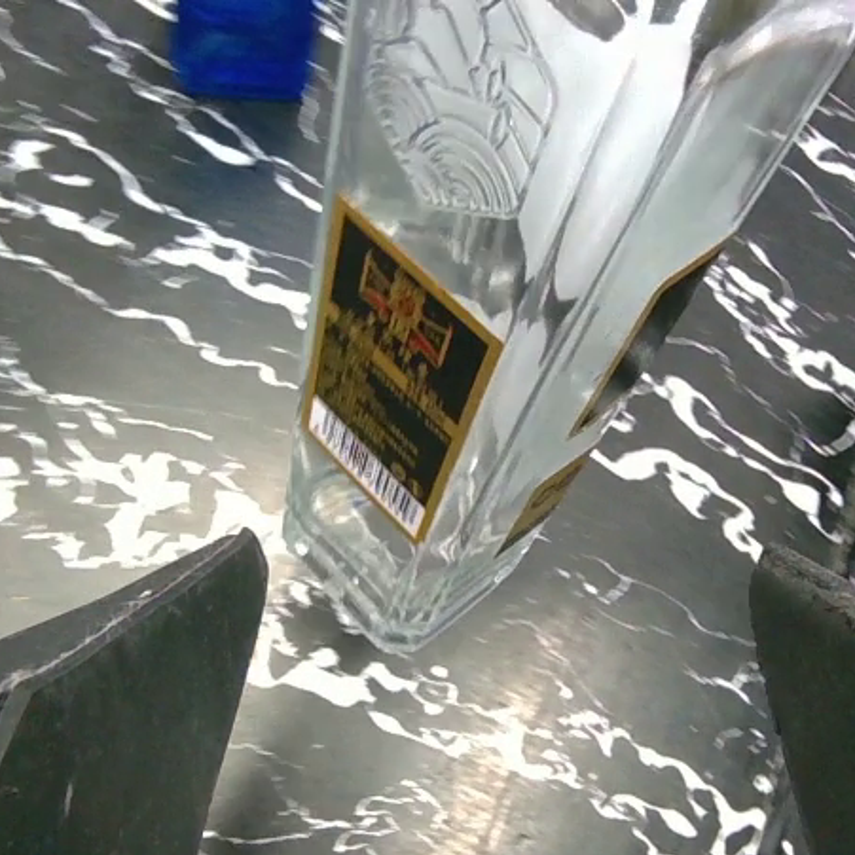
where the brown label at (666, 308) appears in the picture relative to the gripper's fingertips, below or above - Above
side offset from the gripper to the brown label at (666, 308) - Right by 3.3 centimetres
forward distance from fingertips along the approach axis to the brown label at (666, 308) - 4.8 centimetres
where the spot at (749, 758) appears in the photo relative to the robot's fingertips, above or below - Below
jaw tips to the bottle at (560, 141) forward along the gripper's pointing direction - 2.7 centimetres
